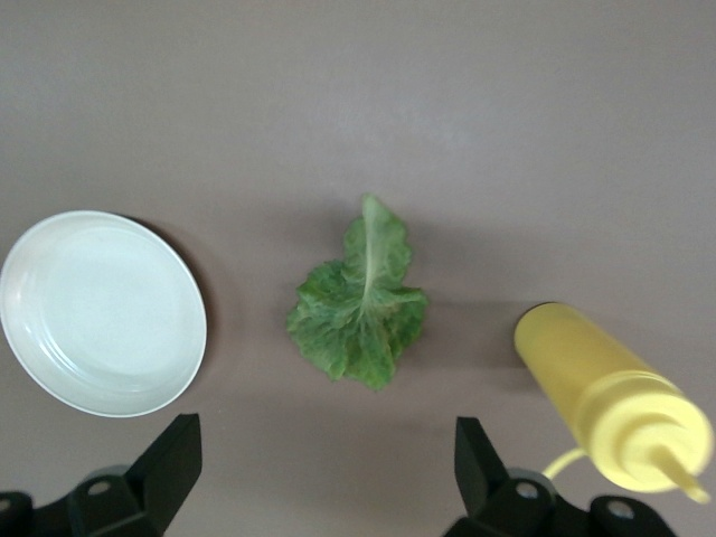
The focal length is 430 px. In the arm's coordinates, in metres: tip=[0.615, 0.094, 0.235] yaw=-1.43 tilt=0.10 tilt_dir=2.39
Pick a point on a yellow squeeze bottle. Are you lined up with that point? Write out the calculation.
Yellow squeeze bottle: pixel (642, 433)
Where the gripper would land: (365, 294)
Error right in the image: about 0.153 m
Error up in the image: about -0.037 m
Image right, in the arm's axes = (cos(yaw), sin(yaw)) = (cos(-1.43), sin(-1.43)) = (0.140, -0.990)
Image up, in the arm's axes = (-sin(yaw), cos(yaw)) = (0.990, 0.140)
Move = error right * image right + error up * image up = 0.153 * (0.140, -0.990) + (-0.037) * (0.990, 0.140) = (-0.015, -0.157) m
New position = tip + move = (0.615, 0.094) + (-0.015, -0.157) = (0.600, -0.063) m
Distance to move = sqrt((-0.015)^2 + (-0.157)^2) = 0.158 m
Lined up (within 0.02 m)? 0.158 >= 0.02, so no
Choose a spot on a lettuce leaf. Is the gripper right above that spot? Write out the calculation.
Lettuce leaf: pixel (354, 319)
Where the gripper would land: (365, 294)
Error right in the image: about -0.010 m
Error up in the image: about -0.024 m
Image right, in the arm's axes = (cos(yaw), sin(yaw)) = (cos(-1.43), sin(-1.43)) = (0.140, -0.990)
Image up, in the arm's axes = (-sin(yaw), cos(yaw)) = (0.990, 0.140)
Move = error right * image right + error up * image up = -0.010 * (0.140, -0.990) + (-0.024) * (0.990, 0.140) = (-0.025, 0.007) m
New position = tip + move = (0.615, 0.094) + (-0.025, 0.007) = (0.590, 0.101) m
Distance to move = sqrt((-0.025)^2 + 0.007^2) = 0.026 m
Lined up (within 0.02 m)? 0.026 >= 0.02, so no
